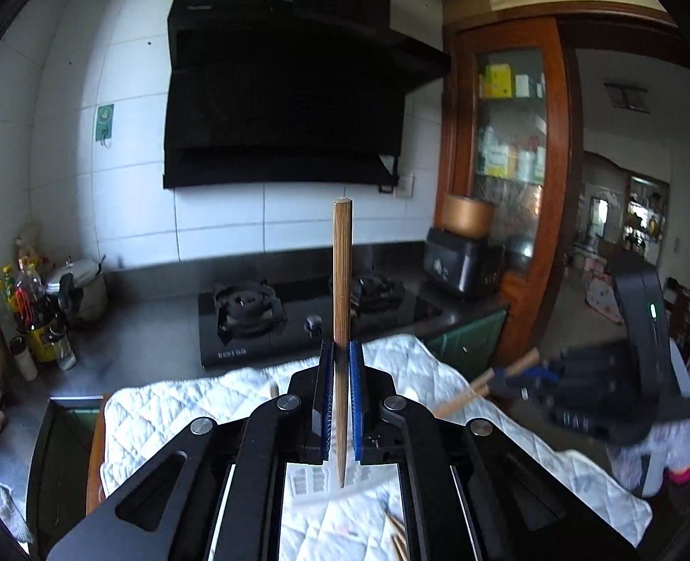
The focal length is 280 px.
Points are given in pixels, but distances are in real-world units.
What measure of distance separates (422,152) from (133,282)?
1344 millimetres

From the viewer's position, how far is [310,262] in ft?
3.632

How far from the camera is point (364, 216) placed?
1.183m

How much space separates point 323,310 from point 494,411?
580mm

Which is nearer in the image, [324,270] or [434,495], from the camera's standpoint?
[434,495]

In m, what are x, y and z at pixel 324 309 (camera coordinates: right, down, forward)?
(-0.065, 0.090, 0.883)

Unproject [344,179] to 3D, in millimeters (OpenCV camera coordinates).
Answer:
(-2, -378, 1007)

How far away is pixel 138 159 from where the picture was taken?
0.685 metres

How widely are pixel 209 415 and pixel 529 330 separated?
1.153 m

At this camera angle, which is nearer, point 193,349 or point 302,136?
point 193,349

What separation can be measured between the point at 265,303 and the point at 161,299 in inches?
16.40

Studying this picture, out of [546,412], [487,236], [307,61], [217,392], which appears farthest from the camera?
[487,236]

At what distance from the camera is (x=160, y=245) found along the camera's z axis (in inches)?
32.69

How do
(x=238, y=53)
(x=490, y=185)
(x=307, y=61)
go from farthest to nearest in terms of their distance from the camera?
(x=490, y=185), (x=307, y=61), (x=238, y=53)

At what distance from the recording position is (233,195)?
900mm

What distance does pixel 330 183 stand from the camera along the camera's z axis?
105.9cm

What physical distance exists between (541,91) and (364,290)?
112.1 cm

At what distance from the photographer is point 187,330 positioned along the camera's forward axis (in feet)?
2.294

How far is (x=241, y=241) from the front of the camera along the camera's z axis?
0.976 m

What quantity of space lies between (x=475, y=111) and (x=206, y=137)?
45.02 inches

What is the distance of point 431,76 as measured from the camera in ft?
2.526

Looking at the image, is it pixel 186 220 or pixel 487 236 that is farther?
pixel 487 236

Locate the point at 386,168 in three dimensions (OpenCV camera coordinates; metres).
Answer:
(0.169, -0.460, 1.079)
